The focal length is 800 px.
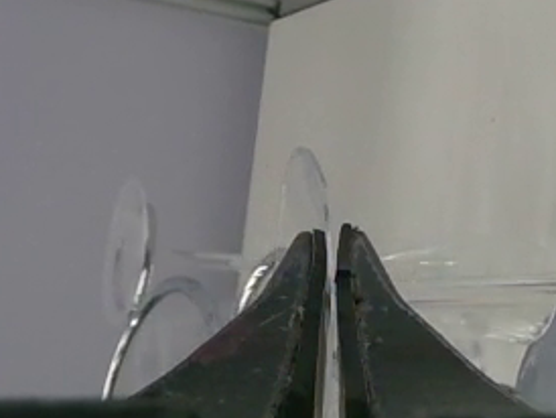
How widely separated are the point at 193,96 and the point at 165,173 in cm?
9.3

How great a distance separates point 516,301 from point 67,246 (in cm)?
55.0

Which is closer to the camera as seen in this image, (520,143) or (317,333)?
(317,333)

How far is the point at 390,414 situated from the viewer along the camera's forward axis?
0.07 m

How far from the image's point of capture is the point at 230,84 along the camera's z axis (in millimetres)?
928

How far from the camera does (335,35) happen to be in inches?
28.51

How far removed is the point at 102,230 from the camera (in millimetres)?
885

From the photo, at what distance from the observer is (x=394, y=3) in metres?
0.63

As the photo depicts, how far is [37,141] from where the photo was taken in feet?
2.80

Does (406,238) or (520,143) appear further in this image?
(406,238)

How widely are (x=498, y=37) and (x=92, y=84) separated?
0.51 metres

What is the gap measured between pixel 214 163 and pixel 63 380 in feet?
0.92

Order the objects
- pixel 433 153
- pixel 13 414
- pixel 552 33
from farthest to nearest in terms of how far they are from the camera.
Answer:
pixel 433 153
pixel 552 33
pixel 13 414

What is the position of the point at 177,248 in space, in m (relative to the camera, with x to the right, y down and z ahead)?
(-0.111, 0.043, 0.917)

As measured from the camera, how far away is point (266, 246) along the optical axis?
82.1cm

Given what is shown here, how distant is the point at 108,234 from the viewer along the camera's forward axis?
0.89 m

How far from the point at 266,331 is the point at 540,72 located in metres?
0.40

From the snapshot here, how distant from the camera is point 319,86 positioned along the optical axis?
741 millimetres

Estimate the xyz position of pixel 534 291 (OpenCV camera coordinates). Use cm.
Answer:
(14.5, 4.6, 44.3)

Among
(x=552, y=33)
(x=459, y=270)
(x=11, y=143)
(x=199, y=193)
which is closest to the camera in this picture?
(x=552, y=33)

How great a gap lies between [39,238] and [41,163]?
78mm

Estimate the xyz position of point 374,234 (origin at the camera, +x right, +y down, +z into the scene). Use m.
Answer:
(0.076, 0.019, 0.620)

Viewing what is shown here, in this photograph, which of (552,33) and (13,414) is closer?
(13,414)
